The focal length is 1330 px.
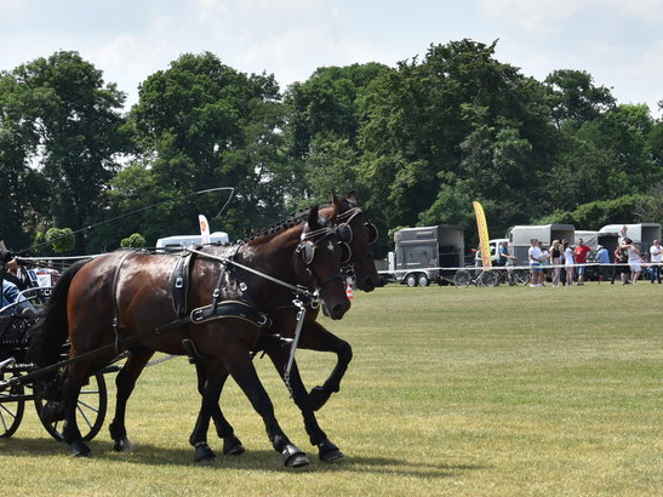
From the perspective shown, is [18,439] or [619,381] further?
[619,381]

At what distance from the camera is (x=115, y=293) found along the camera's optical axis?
12.0 meters

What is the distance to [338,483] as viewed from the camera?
966 cm

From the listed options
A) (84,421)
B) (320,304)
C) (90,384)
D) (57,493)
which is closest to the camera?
(57,493)

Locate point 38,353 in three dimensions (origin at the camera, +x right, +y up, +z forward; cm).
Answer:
(-269, -96, 1228)

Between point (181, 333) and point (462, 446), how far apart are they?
262 centimetres

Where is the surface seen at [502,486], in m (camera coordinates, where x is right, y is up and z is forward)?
(1.20, -1.67, 9.25)

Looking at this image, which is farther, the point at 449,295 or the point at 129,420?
the point at 449,295

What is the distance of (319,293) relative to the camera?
11049 millimetres

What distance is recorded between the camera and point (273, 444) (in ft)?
35.8

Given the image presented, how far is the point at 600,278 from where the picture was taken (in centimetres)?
5939

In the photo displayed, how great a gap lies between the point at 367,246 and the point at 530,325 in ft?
61.2

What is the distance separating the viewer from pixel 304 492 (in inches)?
366

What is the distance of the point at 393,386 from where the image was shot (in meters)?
17.0

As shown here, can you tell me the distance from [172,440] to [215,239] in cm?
5365

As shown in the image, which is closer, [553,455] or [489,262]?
[553,455]

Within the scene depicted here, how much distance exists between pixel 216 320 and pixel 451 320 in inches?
841

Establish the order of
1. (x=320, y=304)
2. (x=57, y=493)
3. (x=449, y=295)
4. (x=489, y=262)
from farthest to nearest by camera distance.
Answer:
(x=489, y=262), (x=449, y=295), (x=320, y=304), (x=57, y=493)

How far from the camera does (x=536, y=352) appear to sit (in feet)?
71.0

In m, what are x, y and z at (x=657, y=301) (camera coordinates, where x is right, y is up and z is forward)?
(9.30, -1.50, 37.73)

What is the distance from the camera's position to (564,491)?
897cm

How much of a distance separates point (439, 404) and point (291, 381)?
4047mm

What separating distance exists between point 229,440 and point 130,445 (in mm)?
1105
